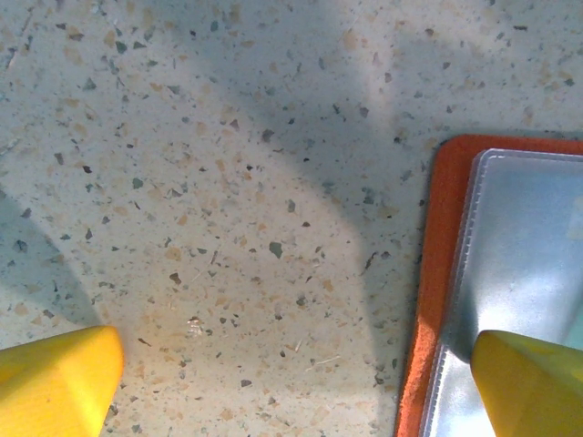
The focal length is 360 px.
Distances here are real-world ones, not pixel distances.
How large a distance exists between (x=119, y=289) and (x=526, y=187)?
4.29 inches

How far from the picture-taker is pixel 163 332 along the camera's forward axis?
97mm

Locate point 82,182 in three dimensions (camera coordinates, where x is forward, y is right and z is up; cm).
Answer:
(8.9, -5.3, 0.9)

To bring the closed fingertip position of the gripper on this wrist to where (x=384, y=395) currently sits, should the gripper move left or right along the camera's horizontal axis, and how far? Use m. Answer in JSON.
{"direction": "right", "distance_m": 0.025}

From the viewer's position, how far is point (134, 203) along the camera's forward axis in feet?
0.296

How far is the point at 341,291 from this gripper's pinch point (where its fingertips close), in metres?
0.019

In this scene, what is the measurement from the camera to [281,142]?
87mm

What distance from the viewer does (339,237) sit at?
92 millimetres

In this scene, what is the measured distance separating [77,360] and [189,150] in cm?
5.3

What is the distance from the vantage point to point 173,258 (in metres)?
0.093

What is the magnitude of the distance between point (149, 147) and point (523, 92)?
3.64 inches

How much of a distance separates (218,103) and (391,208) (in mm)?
50

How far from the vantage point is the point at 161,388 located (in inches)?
3.93

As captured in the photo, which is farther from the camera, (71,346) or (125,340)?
(125,340)

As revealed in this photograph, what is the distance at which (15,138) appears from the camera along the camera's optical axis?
3.43 inches

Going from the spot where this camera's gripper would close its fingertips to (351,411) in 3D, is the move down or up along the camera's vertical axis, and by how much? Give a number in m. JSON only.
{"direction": "down", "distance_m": 0.022}

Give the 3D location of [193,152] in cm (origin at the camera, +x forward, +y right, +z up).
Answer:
(8.8, -2.4, 1.6)

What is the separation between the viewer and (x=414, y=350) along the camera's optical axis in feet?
0.318

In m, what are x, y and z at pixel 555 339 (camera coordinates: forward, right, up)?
(0.097, 0.073, -0.033)

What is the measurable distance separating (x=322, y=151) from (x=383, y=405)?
0.074 meters

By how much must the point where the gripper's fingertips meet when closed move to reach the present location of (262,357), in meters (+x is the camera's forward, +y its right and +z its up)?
(0.005, -0.009, -0.004)

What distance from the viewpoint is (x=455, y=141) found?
0.087 meters

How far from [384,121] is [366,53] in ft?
0.054
